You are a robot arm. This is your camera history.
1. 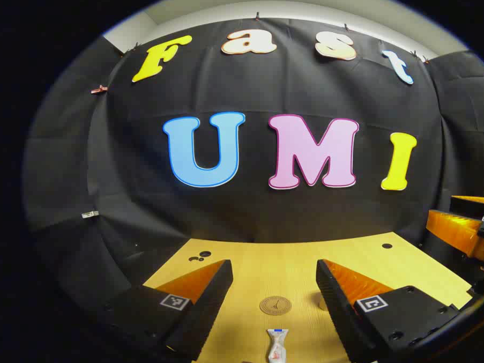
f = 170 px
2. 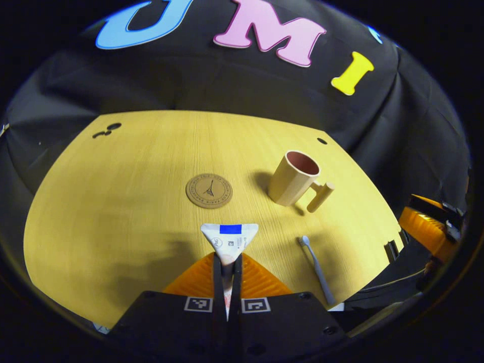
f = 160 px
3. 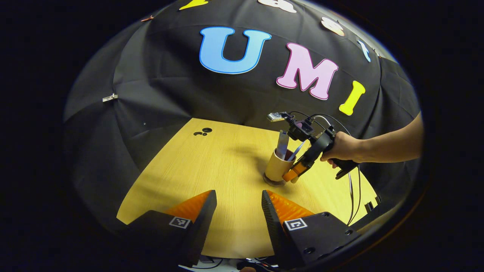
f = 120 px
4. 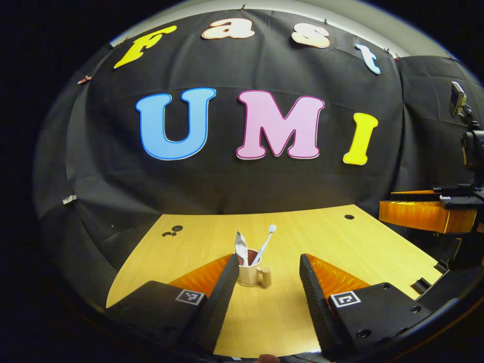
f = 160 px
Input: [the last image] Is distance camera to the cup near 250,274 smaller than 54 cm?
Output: Yes
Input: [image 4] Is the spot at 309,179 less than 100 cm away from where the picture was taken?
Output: Yes
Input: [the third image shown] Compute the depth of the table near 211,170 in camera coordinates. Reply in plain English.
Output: The picture puts the table near 211,170 at a depth of 38.9 cm.
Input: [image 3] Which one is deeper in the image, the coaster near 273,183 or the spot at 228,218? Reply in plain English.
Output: Measured from the camera, the farther of the spot at 228,218 and the coaster near 273,183 is the coaster near 273,183.
